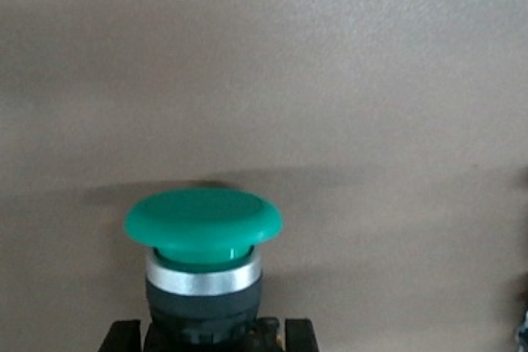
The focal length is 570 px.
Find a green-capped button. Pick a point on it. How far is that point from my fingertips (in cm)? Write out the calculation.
Where the fingertips would meet: at (211, 349), depth ≈ 16.4 cm
Green-capped button: at (201, 228), depth ≈ 13.3 cm
Ahead = object depth - fingertip depth = 13.3 - 16.4 = -3.1 cm
Right of the fingertips ≈ 0.0 cm
Down from the fingertips ≈ -4.0 cm
Straight-line distance = √(ahead² + right² + down²) = √((-3.1)² + 0.0² + (-4.0)²) = 5.1 cm
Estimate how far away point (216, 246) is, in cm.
13.0
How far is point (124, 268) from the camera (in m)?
0.167
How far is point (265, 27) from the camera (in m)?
0.154
